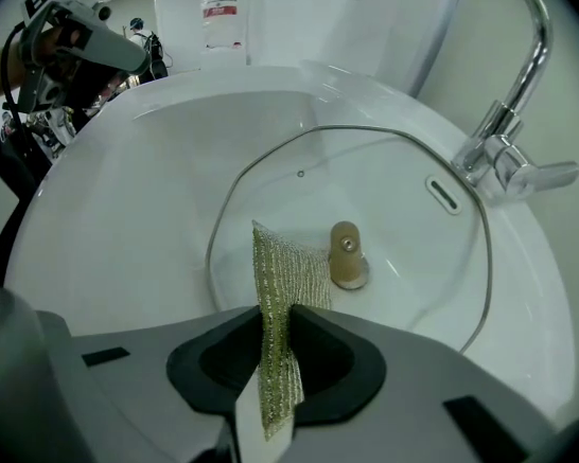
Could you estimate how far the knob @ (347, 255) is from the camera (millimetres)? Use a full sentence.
The depth at the knob @ (347, 255) is 167 millimetres.
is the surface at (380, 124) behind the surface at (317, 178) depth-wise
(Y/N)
N
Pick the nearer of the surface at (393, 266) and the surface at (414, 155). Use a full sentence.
When the surface at (393, 266) and the surface at (414, 155) are compared by distance to the camera, the closer is the surface at (414, 155).
